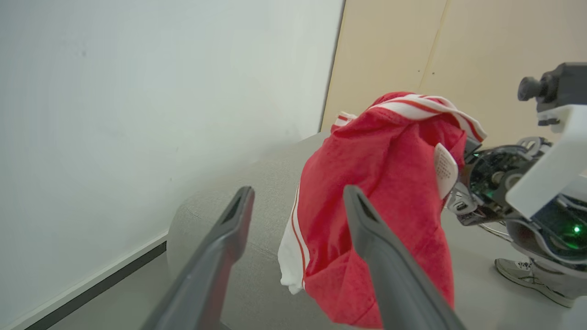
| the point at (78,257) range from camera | 52.2 centimeters |
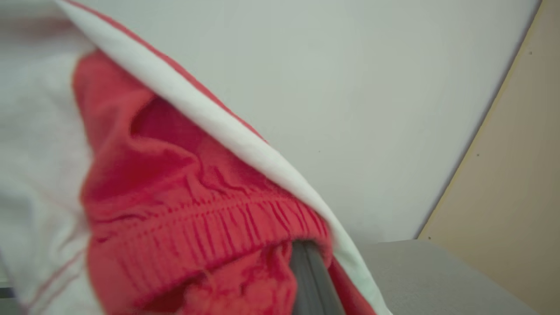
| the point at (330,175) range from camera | 71.6 centimeters |
